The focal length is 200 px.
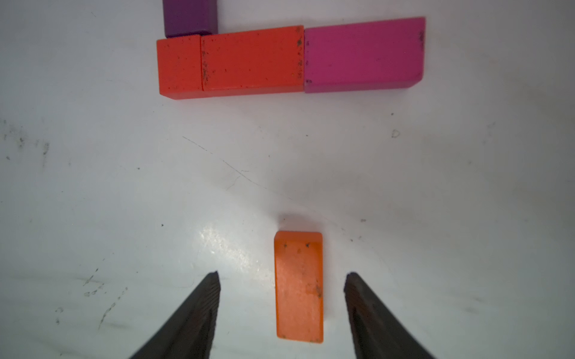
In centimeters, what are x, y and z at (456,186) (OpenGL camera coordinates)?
(10.2, -0.8, -11.6)

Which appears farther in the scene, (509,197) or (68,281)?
(68,281)

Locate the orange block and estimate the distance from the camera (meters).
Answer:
[298,286], 0.118 meters

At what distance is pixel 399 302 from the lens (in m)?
0.127

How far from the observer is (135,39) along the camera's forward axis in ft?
0.455

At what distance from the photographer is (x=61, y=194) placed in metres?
0.160

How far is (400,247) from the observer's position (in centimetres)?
12.4

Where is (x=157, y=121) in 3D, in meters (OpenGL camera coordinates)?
(-0.086, 0.034, -0.141)

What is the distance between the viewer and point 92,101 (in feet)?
0.486

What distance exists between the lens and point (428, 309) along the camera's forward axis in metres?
0.124

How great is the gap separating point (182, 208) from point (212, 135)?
0.054m

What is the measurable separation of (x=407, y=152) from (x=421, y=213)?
3.5 centimetres

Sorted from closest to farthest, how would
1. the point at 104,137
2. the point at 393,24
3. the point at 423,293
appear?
the point at 393,24 < the point at 423,293 < the point at 104,137

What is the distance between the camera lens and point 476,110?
0.111 meters

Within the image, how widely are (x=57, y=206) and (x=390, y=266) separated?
0.254 metres

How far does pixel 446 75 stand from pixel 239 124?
0.123 m

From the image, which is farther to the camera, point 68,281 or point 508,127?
point 68,281

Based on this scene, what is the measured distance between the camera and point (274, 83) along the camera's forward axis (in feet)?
0.366
